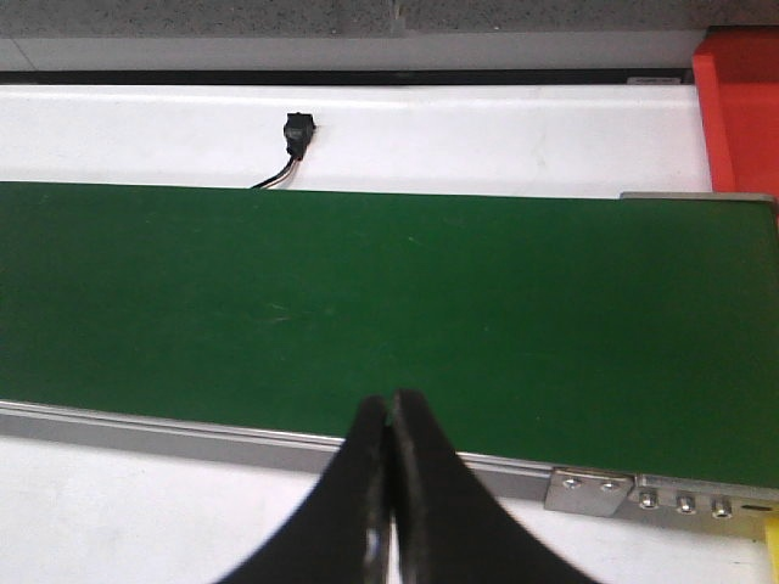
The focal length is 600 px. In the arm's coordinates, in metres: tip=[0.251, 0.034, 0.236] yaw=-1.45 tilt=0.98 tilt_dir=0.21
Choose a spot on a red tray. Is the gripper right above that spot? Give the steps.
Red tray: pixel (740, 110)
Spot straight below the gripper: (454, 578)
Offset right in the picture ~ 0.227 m
Offset up in the picture ~ 0.308 m
Picture right, in the arm's axes = (cos(yaw), sin(yaw)) = (cos(-1.45), sin(-1.45)) = (0.121, -0.993)
Picture up, in the arm's axes = (-sin(yaw), cos(yaw)) = (0.993, 0.121)
Move = offset right * picture right + offset up * picture up = 0.227 * (0.121, -0.993) + 0.308 * (0.993, 0.121) = (0.333, -0.188) m
Target = tip + move = (0.251, 0.034) + (0.333, -0.188) = (0.584, -0.154) m
Distance to move = sqrt(0.333**2 + (-0.188)**2) = 0.382 m
Lined up (within 0.02 m)? 0.382 >= 0.02, so no
